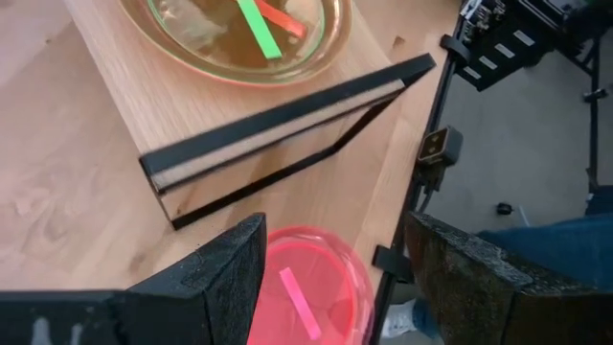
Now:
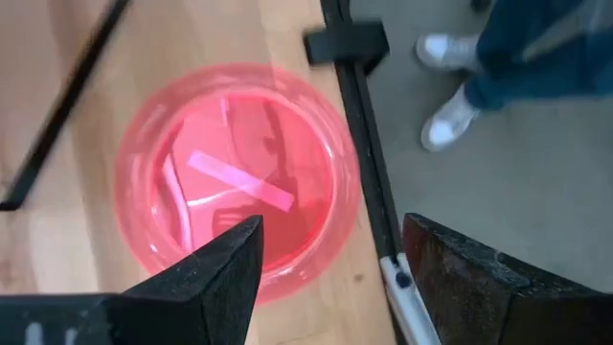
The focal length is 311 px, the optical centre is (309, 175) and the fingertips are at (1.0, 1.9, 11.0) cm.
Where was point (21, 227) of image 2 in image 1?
[167, 240]
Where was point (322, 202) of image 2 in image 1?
out of view
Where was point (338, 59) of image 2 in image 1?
[386, 271]
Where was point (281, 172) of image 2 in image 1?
[322, 313]
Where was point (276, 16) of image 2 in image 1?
[369, 225]
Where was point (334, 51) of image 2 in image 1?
[386, 265]
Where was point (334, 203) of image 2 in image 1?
out of view
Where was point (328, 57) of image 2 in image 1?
[382, 265]
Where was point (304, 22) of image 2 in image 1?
[381, 238]
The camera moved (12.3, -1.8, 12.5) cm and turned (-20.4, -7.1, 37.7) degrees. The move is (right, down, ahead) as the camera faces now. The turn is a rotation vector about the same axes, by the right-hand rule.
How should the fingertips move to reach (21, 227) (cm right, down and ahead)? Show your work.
Same point in image 1: (167, 240)
Lens distortion: small
Corrected for the turn = (167, 240) rotated by (20.4, 7.1, -37.7) degrees = (244, 190)
Disparity in x = 244 - 21 = 223 px
Pixels from centre = 244 - 309 = -65 px
Depth = (focal length · move right - pixels from centre · move ahead) / disparity = (311 · 12.3 - (-65) · 12.5) / 223 = (3825.3 - (-812.5)) / 223 = 4637.8 / 223 = 20.8 cm
Right of the camera ≈ -19.5 cm
Down from the camera ≈ 3.5 cm
From the fingertips = (right, down, depth) - fingertips = (-19.5, 3.5, 20.8) - (1.0, 1.9, 11.0) = (-20.5, 1.6, 9.8) cm
Is that point where the fingertips would close? no
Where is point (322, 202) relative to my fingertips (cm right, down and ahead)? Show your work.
Same point in image 1: out of view, so can't triangulate
Depth by eye ≈ 22.4 cm
Right of the camera = (x - centre x) · depth / focal length = (322 - 309) · 22.4 / 311 = 0.9 cm
Down from the camera = (y - centre y) · depth / focal length = (202 - 175) · 22.4 / 311 = 1.9 cm
From the fingertips = (right, down, depth) - fingertips = (0.9, 1.9, 22.4) - (1.0, 1.9, 11.0) = (-0.1, 0.0, 11.4) cm
Is that point where the fingertips would close? no
